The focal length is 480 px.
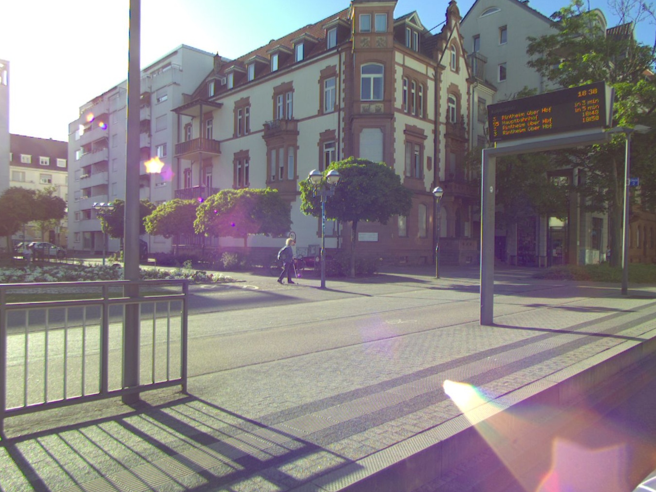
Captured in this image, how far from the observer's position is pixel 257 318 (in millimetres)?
9089

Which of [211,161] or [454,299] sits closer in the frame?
[454,299]

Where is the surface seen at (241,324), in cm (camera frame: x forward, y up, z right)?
(824, -130, -149)

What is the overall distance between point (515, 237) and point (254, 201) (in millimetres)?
19884

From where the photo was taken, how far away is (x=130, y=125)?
3.72m

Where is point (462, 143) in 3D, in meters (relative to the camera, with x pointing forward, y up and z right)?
(36.73, 7.19, 9.67)

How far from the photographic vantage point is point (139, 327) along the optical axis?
797 cm

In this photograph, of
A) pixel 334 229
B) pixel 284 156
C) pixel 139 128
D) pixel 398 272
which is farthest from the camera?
pixel 284 156

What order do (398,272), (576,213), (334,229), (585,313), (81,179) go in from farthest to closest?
(81,179)
(576,213)
(334,229)
(398,272)
(585,313)

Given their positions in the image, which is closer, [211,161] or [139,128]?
[139,128]

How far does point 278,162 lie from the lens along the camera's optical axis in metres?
34.2

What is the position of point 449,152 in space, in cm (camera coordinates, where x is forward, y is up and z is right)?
(3521, 632, 839)

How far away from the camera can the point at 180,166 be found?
46.2m

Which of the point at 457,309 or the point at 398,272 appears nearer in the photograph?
the point at 457,309

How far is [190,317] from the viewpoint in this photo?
31.0ft

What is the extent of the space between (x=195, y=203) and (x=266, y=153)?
22.3 feet

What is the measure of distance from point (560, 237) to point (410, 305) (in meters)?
38.7

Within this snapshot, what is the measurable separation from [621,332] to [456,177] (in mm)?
28002

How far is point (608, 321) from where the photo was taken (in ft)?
27.2

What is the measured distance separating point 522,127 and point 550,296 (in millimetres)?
6491

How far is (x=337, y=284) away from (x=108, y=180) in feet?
156

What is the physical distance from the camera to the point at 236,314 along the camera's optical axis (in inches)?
390

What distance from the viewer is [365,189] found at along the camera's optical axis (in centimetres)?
2045
